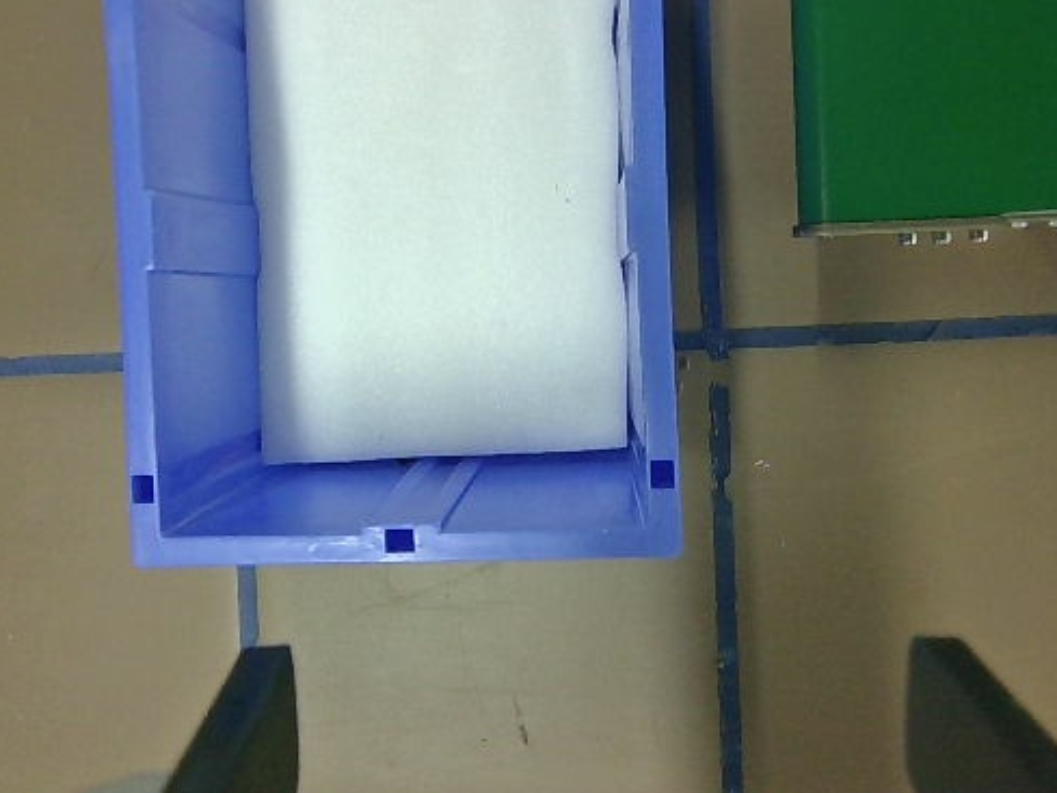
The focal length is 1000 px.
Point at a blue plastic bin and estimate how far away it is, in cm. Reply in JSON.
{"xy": [210, 504], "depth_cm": 40.8}
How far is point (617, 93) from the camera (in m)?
0.46
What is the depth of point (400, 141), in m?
0.47
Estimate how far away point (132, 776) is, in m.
0.52
